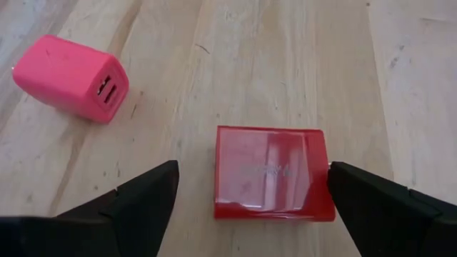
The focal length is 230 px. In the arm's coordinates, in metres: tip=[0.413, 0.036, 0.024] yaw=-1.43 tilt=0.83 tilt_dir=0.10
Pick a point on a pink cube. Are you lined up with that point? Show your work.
Pink cube: at (68, 77)
Going straight down, the gripper lands at: (251, 169)
Offset right in the picture: about -0.089 m
Offset up in the picture: about 0.039 m
Picture right, in the arm's axes = (cos(yaw), sin(yaw)) = (cos(-1.43), sin(-1.43)) = (0.140, -0.990)
Picture up, in the arm's axes = (-sin(yaw), cos(yaw)) = (0.990, 0.140)
Move = offset right * picture right + offset up * picture up = -0.089 * (0.140, -0.990) + 0.039 * (0.990, 0.140) = (0.026, 0.094) m
Target = tip + move = (0.413, 0.036) + (0.026, 0.094) = (0.439, 0.130) m
Distance to move = sqrt(0.026^2 + 0.094^2) = 0.098 m
Lined up (within 0.02 m)? 0.098 >= 0.02, so no
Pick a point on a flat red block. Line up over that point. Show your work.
Flat red block: at (271, 181)
Going straight down, the gripper lands at: (251, 169)
Offset right in the picture: about 0.008 m
Offset up in the picture: about -0.006 m
Picture right, in the arm's axes = (cos(yaw), sin(yaw)) = (cos(-1.43), sin(-1.43)) = (0.140, -0.990)
Picture up, in the arm's axes = (-sin(yaw), cos(yaw)) = (0.990, 0.140)
Move = offset right * picture right + offset up * picture up = 0.008 * (0.140, -0.990) + (-0.006) * (0.990, 0.140) = (-0.005, -0.009) m
Target = tip + move = (0.413, 0.036) + (-0.005, -0.009) = (0.408, 0.027) m
Distance to move = sqrt((-0.005)^2 + (-0.009)^2) = 0.010 m
Lined up to begin with (within 0.02 m)? 0.010 < 0.02, so yes
